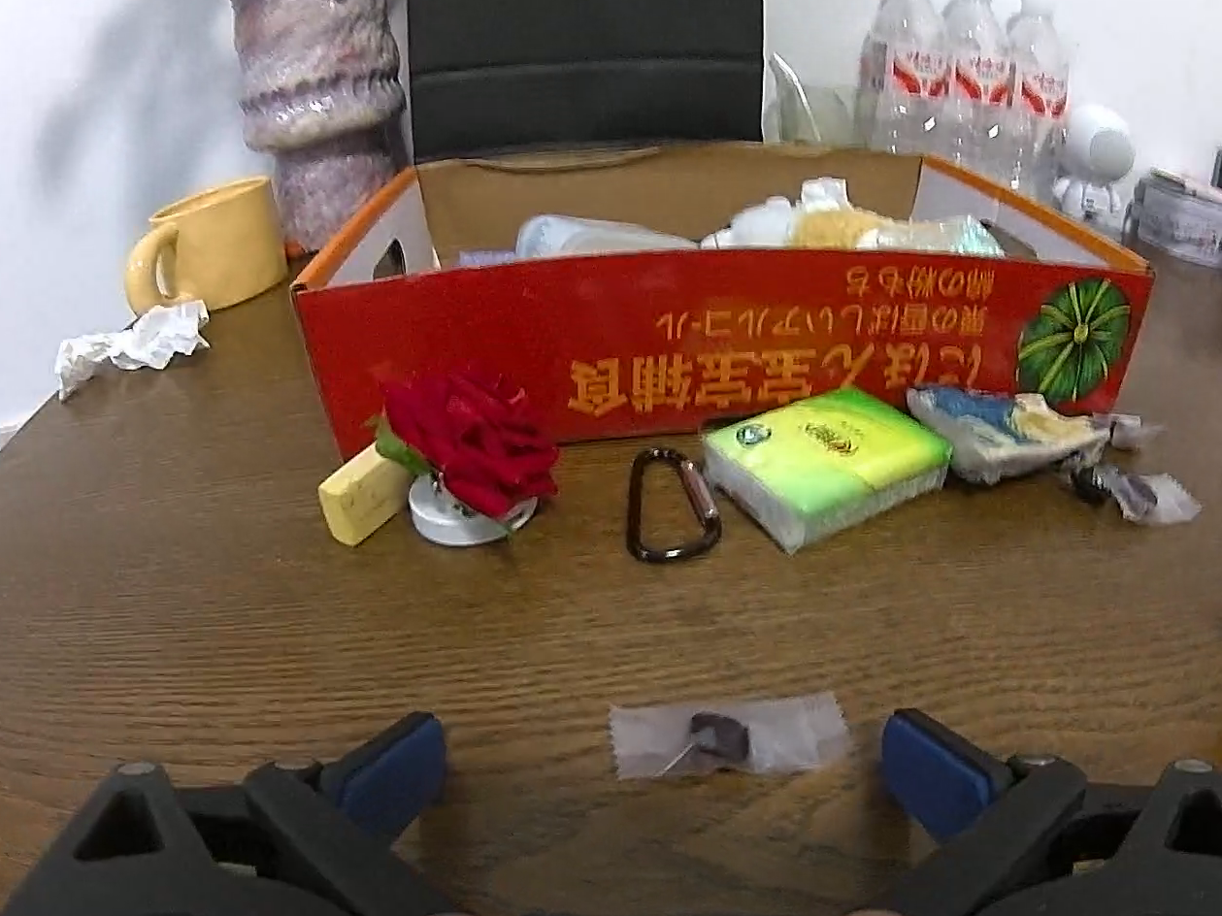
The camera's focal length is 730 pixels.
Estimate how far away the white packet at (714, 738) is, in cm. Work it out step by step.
Physical size: about 5.4 cm
Endpoints: (613, 746), (847, 729)
Apparent size = sqrt((847 - 613)^2 + (746 - 729)^2) = 235 px
Distance from the camera = focal length * physical size / apparent size = 730 * 5.4 / 235 = 16.8 cm
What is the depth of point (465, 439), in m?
0.190
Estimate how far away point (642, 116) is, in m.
0.458
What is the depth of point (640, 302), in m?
0.222
